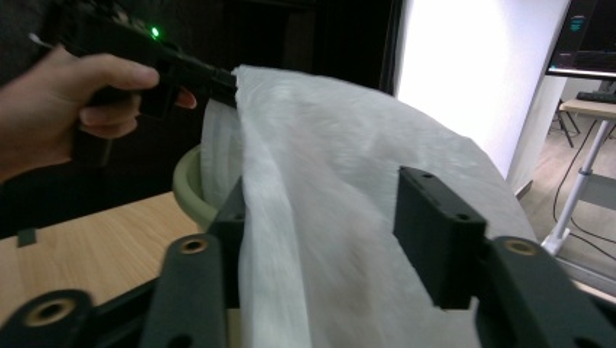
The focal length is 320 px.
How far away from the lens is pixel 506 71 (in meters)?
1.50

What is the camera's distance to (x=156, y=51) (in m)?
0.23

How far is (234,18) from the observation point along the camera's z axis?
4.311 feet

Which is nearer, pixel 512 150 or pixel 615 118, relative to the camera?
pixel 615 118

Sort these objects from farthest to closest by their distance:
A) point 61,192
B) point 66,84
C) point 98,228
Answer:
point 61,192
point 98,228
point 66,84

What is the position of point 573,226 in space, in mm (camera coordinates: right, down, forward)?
(1517, 305, 1788)

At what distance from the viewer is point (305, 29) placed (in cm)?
158.2

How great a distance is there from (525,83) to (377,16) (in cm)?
76.4

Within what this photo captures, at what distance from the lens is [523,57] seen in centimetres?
144.9

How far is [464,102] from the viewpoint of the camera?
1.66m

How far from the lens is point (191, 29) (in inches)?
47.60

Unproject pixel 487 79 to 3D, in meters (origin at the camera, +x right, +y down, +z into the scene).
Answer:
(0.896, -0.471, 1.560)

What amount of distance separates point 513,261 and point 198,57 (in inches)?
54.56

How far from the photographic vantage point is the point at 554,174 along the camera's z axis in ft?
8.12

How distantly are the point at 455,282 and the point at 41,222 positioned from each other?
1.39 m

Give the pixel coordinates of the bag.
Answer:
(349, 167)

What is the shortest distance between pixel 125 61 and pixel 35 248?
388 millimetres

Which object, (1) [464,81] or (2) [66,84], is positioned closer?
(2) [66,84]
